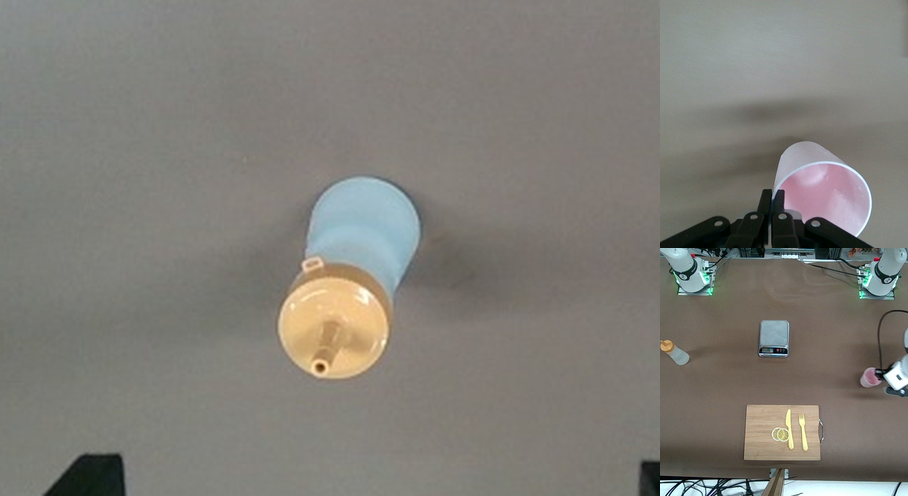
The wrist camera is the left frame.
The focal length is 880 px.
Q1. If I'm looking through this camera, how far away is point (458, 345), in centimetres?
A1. 59.4

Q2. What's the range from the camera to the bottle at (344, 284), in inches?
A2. 16.6

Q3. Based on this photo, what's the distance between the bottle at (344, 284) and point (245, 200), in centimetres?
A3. 17.7

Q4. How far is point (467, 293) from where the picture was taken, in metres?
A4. 0.580

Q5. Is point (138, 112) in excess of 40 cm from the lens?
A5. yes

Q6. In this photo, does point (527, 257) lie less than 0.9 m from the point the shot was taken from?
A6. yes

